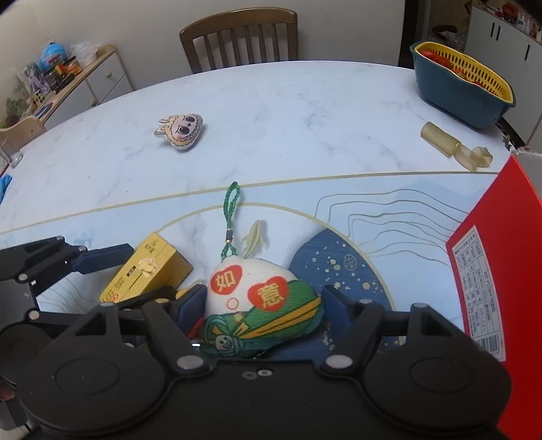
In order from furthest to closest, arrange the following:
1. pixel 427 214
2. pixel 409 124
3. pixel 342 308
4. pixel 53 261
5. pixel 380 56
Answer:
pixel 380 56 > pixel 409 124 > pixel 427 214 > pixel 53 261 > pixel 342 308

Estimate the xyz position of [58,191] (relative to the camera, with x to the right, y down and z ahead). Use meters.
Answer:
(-0.318, -0.061, 0.288)

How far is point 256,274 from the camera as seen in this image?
0.134 meters

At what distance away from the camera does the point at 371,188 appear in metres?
0.221

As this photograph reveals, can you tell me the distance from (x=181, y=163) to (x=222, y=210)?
9.0 cm

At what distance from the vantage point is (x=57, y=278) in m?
0.141

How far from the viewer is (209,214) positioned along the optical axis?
0.740 ft

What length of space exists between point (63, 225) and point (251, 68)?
39.0 cm

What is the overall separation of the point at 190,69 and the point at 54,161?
850mm

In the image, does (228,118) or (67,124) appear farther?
(67,124)

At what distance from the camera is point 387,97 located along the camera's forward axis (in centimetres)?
30.1

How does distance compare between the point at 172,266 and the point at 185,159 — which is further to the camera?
the point at 185,159

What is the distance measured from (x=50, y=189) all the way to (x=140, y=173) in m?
0.204

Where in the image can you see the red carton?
[501, 291]

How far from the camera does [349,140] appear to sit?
0.842 ft

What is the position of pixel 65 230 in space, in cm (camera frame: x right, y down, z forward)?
(-25.2, -0.1, 24.5)

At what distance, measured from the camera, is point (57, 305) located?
19.3cm

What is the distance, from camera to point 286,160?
0.250 metres
